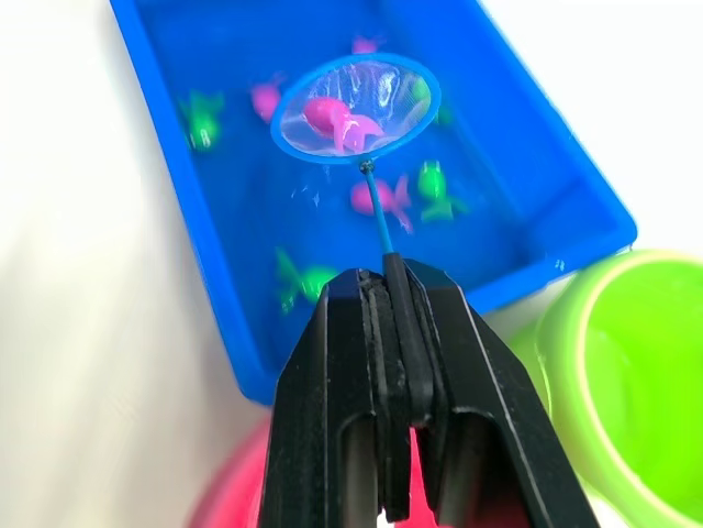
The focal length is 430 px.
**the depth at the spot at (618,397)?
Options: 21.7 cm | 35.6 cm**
21.7 cm

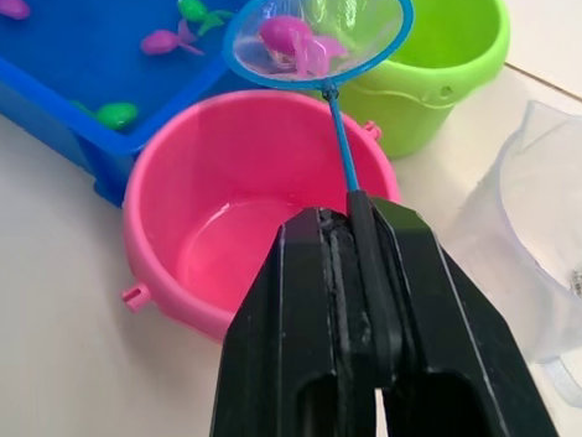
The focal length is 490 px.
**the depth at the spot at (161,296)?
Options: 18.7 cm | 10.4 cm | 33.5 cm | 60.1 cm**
18.7 cm

